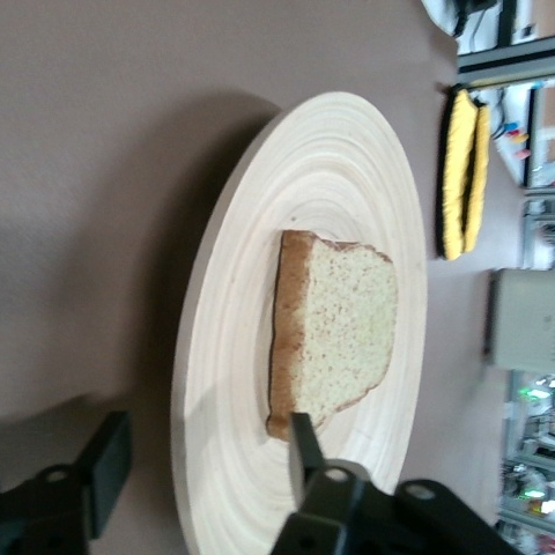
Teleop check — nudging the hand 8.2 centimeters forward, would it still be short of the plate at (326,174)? yep
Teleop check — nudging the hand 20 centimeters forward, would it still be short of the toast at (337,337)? nope
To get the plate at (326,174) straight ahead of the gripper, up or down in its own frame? up
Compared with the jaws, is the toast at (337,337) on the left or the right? right
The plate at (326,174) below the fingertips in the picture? nope
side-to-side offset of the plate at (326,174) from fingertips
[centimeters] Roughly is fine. right: 6 centimeters
